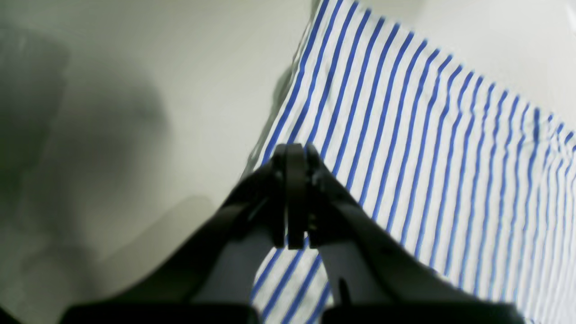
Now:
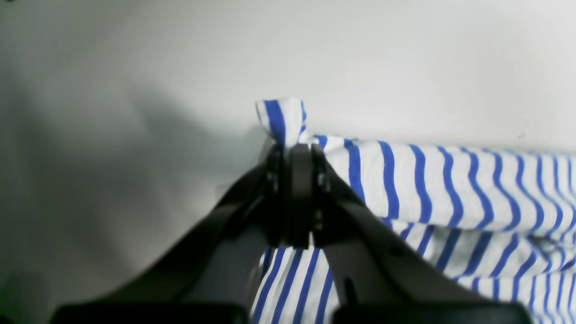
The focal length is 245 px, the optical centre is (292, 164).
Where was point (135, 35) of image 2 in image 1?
out of view
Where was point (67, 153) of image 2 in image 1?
[29, 83]
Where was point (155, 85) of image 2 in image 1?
[156, 47]
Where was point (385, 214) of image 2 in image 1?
hidden
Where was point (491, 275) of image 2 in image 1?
hidden
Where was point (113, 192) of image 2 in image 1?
[71, 141]
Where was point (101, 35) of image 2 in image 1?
out of view
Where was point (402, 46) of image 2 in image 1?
[395, 91]
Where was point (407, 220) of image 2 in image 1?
hidden
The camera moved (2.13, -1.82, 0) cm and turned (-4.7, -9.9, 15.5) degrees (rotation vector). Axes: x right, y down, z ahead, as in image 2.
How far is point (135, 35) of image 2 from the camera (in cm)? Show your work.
In image 1: out of view, so can't triangulate
Depth by eye ≈ 25.1 cm
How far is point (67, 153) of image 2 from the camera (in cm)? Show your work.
In image 1: (29, 83)
Lens distortion: too large to triangulate
Depth by eye ≈ 23.0 cm
